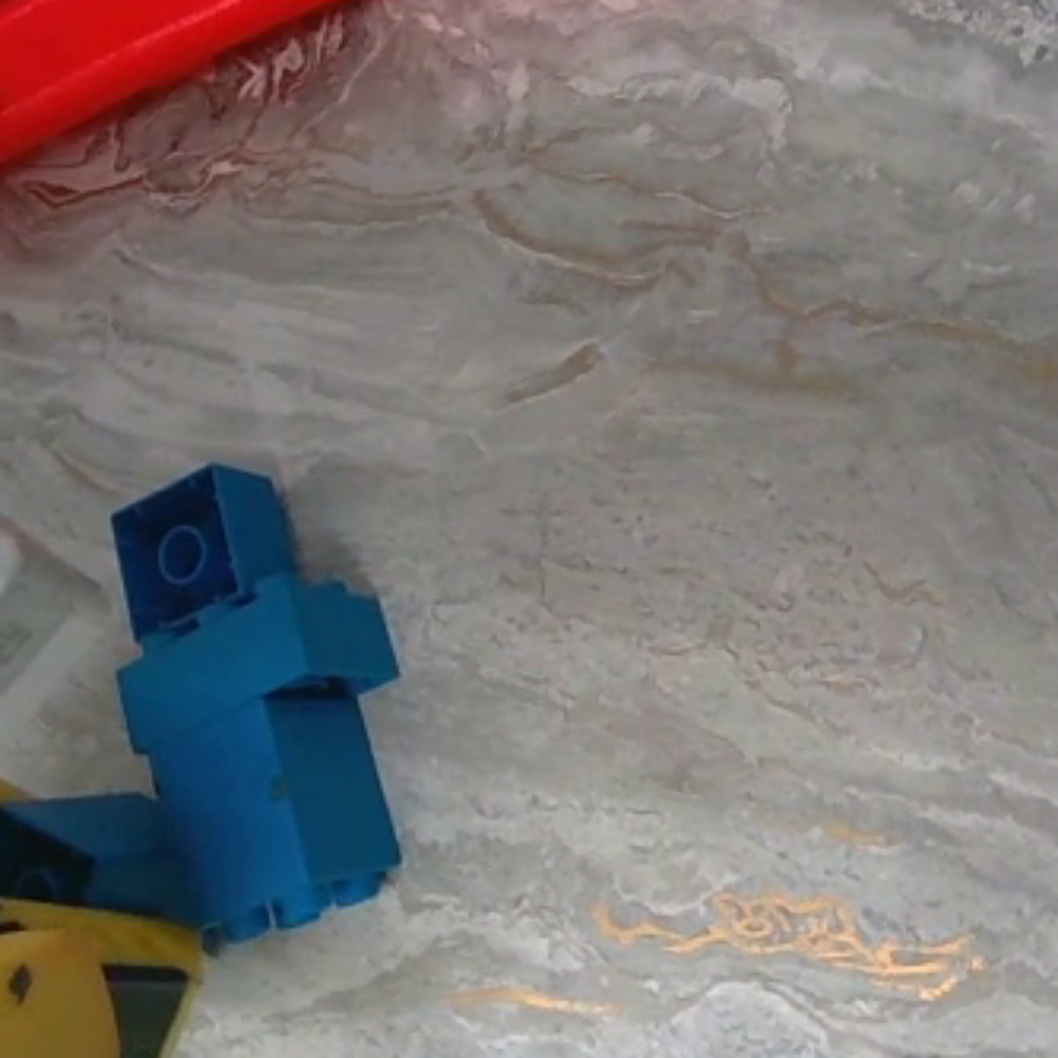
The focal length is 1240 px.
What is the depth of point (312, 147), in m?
0.304
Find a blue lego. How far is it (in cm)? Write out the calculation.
Location: (239, 692)
Edges: (206, 471), (316, 914)
Size in pixels = √((316 - 206)² + (914 - 471)²) = 456 px
True size ≈ 9.9 cm
Distance = focal length × true size / size in pixels = 1240 × 9.9 / 456 = 26.9 cm
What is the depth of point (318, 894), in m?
0.245
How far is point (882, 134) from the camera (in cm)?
25.0
